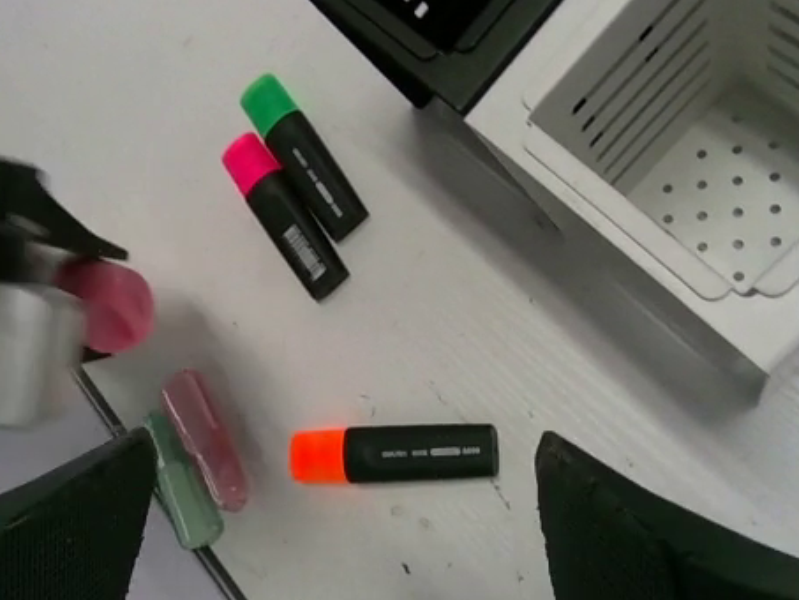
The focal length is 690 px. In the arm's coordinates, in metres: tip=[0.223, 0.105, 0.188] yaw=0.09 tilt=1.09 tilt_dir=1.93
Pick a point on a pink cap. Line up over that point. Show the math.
Pink cap: pixel (249, 157)
Spot straight below the gripper: (542, 459)
Gap right in the picture ≈ -0.152 m
Gap up in the picture ≈ 0.164 m
Picture right, in the arm's axes = (cos(yaw), sin(yaw)) = (cos(0.09), sin(0.09)) = (0.996, 0.090)
Picture up, in the arm's axes = (-sin(yaw), cos(yaw)) = (-0.090, 0.996)
Move = gap right × picture right + gap up × picture up = -0.152 × (0.996, 0.090) + 0.164 × (-0.090, 0.996) = (-0.166, 0.150) m
New position = tip + move = (0.223, 0.105) + (-0.166, 0.150) = (0.057, 0.255) m
Distance to move = √((-0.166)² + 0.150²) = 0.224 m
Lined up to begin with (within 0.02 m)? 0.224 ≥ 0.02, so no
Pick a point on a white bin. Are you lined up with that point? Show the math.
White bin: pixel (722, 103)
Spot straight below the gripper: (542, 459)
Gap right in the picture ≈ 0.080 m
Gap up in the picture ≈ 0.134 m
Picture right, in the arm's axes = (cos(yaw), sin(yaw)) = (cos(0.09), sin(0.09)) = (0.996, 0.090)
Picture up, in the arm's axes = (-sin(yaw), cos(yaw)) = (-0.090, 0.996)
Move = gap right × picture right + gap up × picture up = 0.080 × (0.996, 0.090) + 0.134 × (-0.090, 0.996) = (0.068, 0.141) m
New position = tip + move = (0.223, 0.105) + (0.068, 0.141) = (0.291, 0.246) m
Distance to move = √(0.068² + 0.141²) = 0.157 m
Lined up (within 0.02 m)? 0.157 ≥ 0.02, so no
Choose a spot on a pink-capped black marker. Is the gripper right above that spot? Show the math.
Pink-capped black marker: pixel (284, 217)
Spot straight below the gripper: (542, 459)
Gap right in the picture ≈ -0.129 m
Gap up in the picture ≈ 0.127 m
Picture right, in the arm's axes = (cos(yaw), sin(yaw)) = (cos(0.09), sin(0.09)) = (0.996, 0.090)
Picture up, in the arm's axes = (-sin(yaw), cos(yaw)) = (-0.090, 0.996)
Move = gap right × picture right + gap up × picture up = -0.129 × (0.996, 0.090) + 0.127 × (-0.090, 0.996) = (-0.140, 0.115) m
New position = tip + move = (0.223, 0.105) + (-0.140, 0.115) = (0.083, 0.220) m
Distance to move = √((-0.140)² + 0.115²) = 0.181 m
Lined up (within 0.02 m)? 0.181 ≥ 0.02, so no
